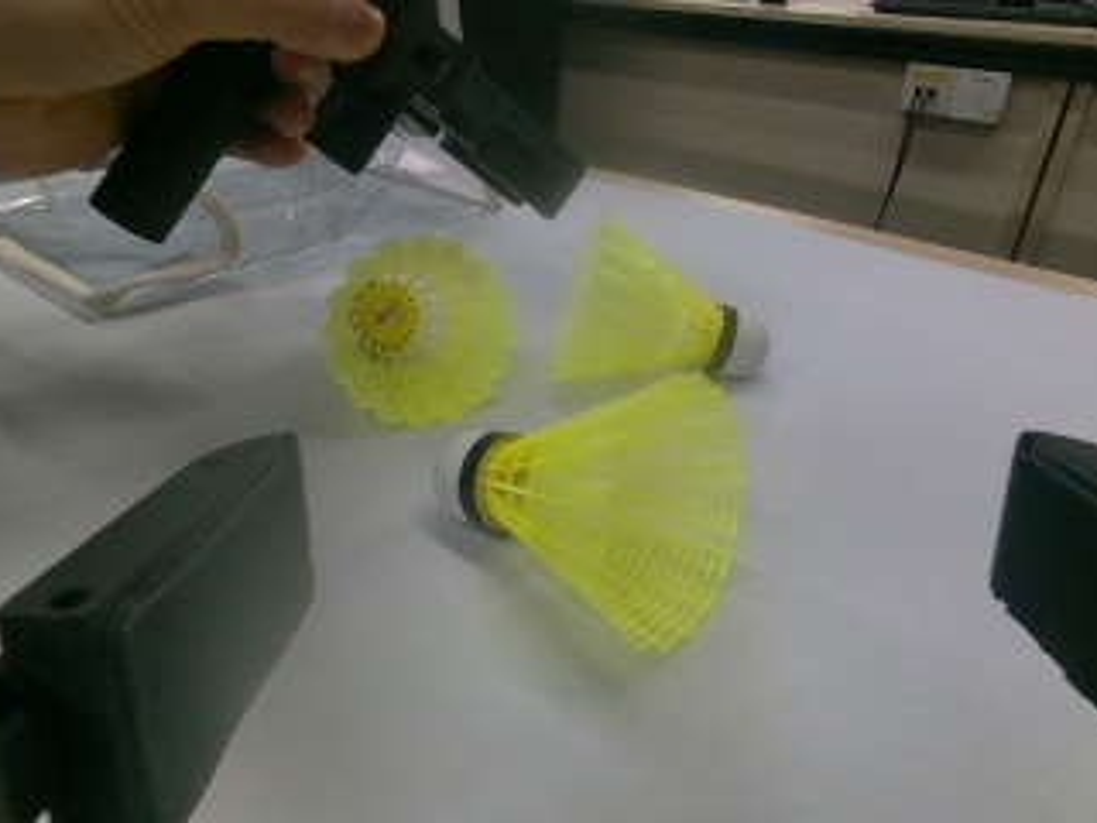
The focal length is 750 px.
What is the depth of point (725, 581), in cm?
19.8
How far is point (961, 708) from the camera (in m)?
0.166
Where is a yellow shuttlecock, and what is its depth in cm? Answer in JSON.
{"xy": [567, 471], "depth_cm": 17.6}
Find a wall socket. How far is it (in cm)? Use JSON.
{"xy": [971, 94], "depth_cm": 130.8}
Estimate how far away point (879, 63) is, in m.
1.378
